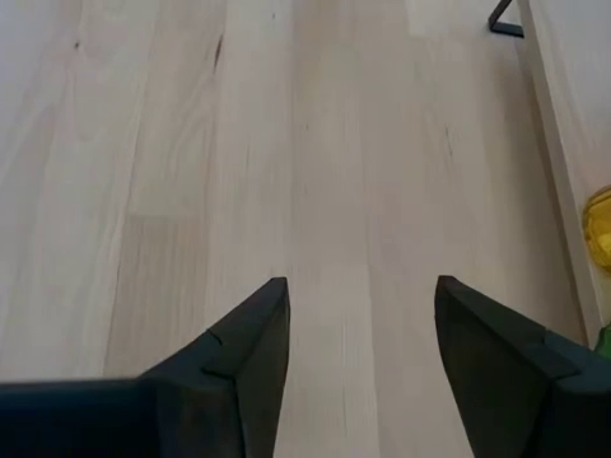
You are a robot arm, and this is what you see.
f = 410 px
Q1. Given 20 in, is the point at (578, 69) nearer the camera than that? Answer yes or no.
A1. Yes.

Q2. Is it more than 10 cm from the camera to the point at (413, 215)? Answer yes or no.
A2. Yes.

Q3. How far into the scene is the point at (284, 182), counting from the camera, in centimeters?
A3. Estimated at 26.0 cm.

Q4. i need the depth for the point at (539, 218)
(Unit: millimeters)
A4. 281 mm, roughly.

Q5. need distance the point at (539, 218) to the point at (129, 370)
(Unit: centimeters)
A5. I'd say 27.4 cm.

